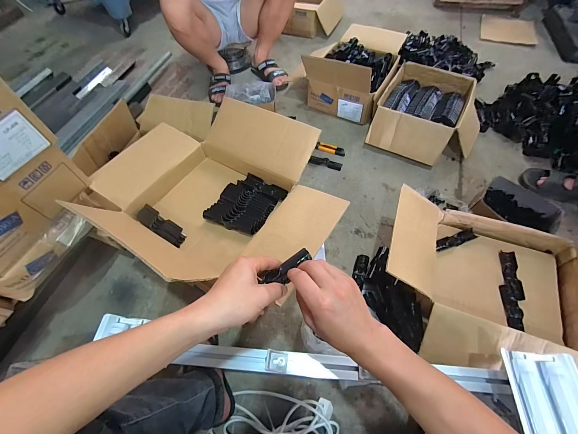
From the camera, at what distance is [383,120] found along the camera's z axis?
100.6cm

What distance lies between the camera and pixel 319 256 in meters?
0.838

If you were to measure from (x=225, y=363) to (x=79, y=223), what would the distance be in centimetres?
48.0

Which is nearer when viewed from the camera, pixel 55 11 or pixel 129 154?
pixel 129 154

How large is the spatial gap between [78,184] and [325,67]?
2.930 ft

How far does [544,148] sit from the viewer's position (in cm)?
104.7

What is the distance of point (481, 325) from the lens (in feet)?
1.918

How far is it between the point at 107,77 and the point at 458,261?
1676mm

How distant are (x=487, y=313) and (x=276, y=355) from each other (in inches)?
20.21

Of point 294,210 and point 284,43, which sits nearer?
point 294,210

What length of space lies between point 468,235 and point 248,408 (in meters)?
0.720

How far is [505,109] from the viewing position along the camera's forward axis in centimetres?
110.6

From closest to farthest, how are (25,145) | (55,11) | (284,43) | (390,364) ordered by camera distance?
(390,364)
(25,145)
(284,43)
(55,11)

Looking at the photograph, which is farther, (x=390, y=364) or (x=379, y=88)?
(x=379, y=88)

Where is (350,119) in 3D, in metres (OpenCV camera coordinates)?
(0.260, -0.412, 1.162)

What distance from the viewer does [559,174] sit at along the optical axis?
0.943m

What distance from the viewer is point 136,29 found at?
1658 mm

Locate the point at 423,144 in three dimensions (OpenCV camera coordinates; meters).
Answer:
(0.477, -0.258, 0.976)

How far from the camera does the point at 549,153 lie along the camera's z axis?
3.419 feet

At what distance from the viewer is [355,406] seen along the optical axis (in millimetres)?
632

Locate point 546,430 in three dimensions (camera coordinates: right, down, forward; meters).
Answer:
(0.412, 0.341, 0.439)

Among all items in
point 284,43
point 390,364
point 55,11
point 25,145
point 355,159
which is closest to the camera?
point 390,364

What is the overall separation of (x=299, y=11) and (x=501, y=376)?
5.766 ft
